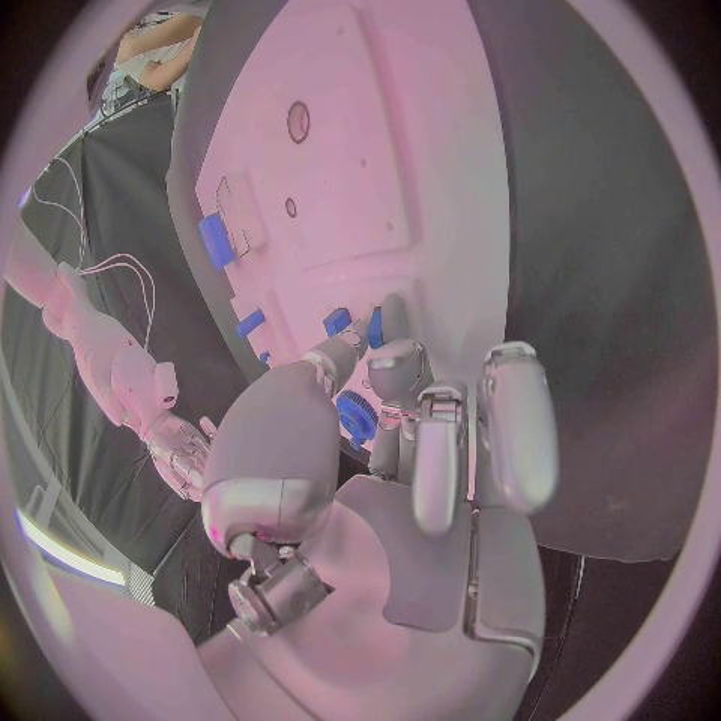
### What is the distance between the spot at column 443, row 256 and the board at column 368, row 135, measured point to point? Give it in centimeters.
Approximately 6.3 centimeters.

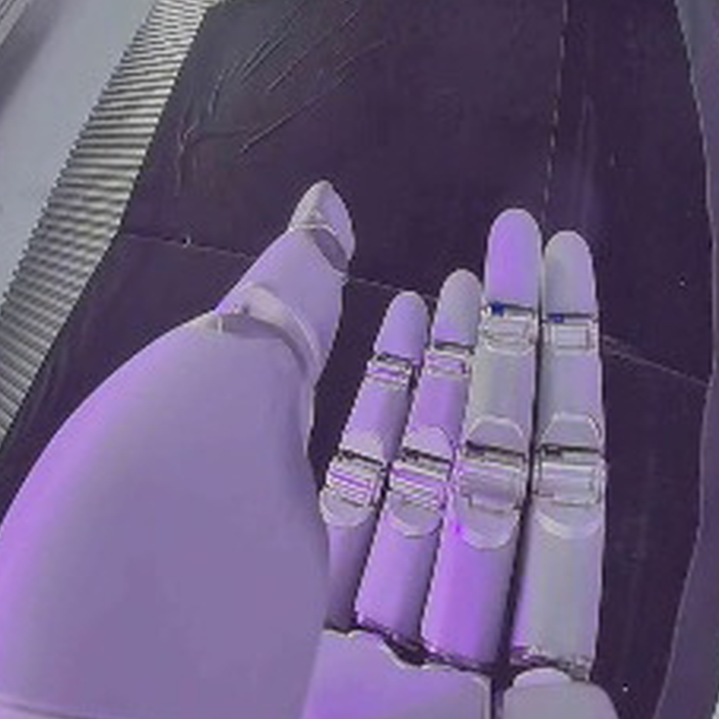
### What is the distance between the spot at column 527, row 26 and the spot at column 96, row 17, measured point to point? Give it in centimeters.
Approximately 183.2 centimeters.

